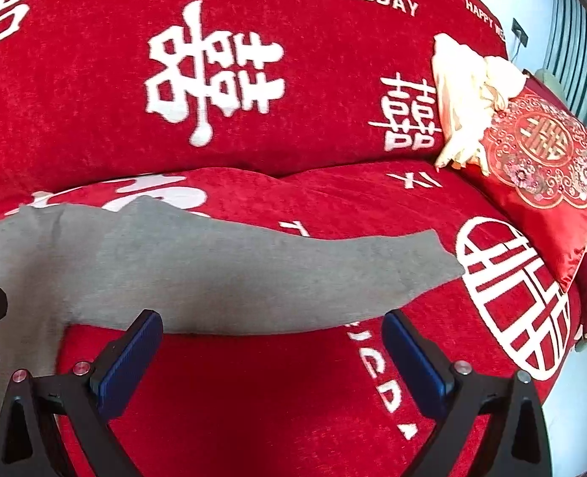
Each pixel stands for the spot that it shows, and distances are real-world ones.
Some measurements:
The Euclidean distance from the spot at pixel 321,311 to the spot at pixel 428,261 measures 14.3 centimeters.
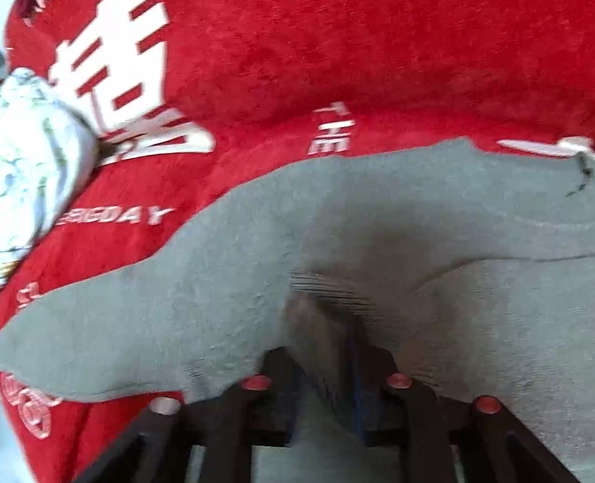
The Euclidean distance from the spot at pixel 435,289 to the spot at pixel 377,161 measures 11.1 centimeters.
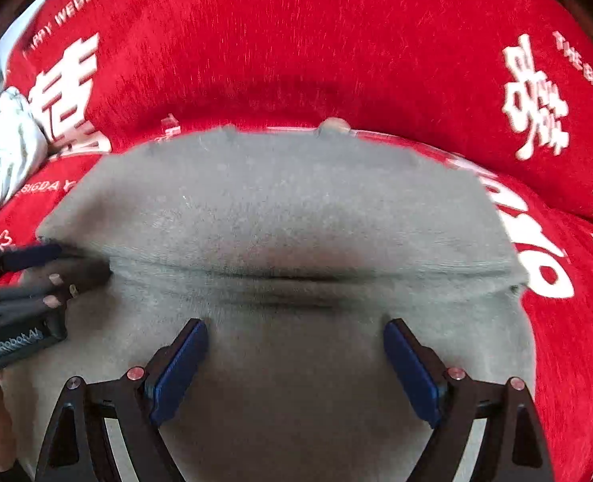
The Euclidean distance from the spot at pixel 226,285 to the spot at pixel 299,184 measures 10.2 centimeters.
